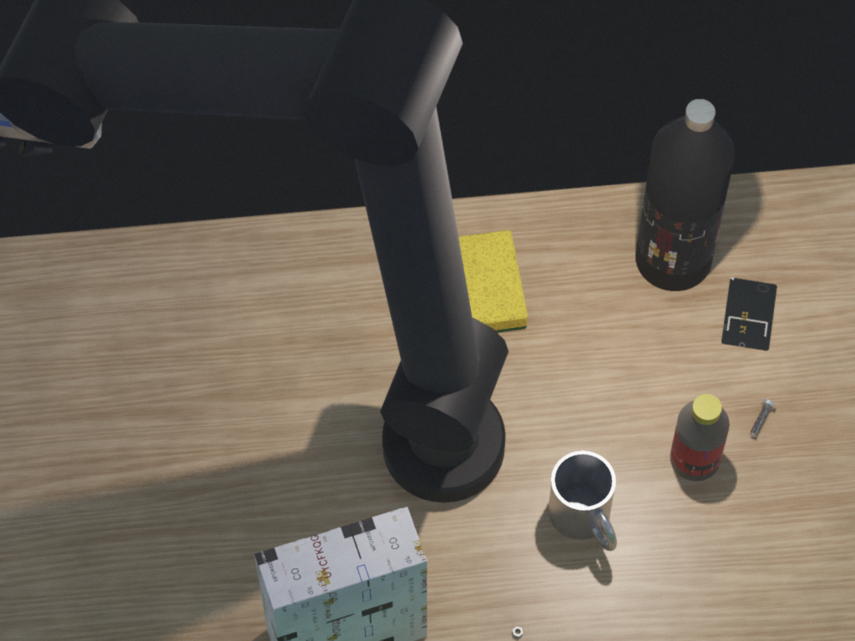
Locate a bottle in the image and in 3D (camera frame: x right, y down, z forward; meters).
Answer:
[700,438], at (0.288, 0.125, 2.588)

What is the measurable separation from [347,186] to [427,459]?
1.12m

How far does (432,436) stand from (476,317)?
237 mm

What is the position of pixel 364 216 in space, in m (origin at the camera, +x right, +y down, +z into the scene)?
(-0.073, -0.120, 2.827)

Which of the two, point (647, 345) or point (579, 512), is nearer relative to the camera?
point (579, 512)

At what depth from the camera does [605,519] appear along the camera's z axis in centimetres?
257.4

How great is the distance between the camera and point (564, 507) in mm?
2583

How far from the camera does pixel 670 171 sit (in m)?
2.58

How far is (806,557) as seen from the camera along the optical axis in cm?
263.2

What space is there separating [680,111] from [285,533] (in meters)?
1.35

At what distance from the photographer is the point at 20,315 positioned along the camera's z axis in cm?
276.7

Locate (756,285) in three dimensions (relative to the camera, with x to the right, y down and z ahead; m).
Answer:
(0.374, -0.040, 2.785)

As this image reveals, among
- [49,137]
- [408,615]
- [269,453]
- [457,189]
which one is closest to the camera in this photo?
[49,137]

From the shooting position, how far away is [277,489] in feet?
8.76

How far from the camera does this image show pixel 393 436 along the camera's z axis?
2.66m

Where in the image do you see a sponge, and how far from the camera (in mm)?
[493,280], 2754 mm

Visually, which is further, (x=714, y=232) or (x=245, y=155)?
(x=245, y=155)

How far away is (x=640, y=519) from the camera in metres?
2.65

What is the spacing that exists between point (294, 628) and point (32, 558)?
35.1 centimetres
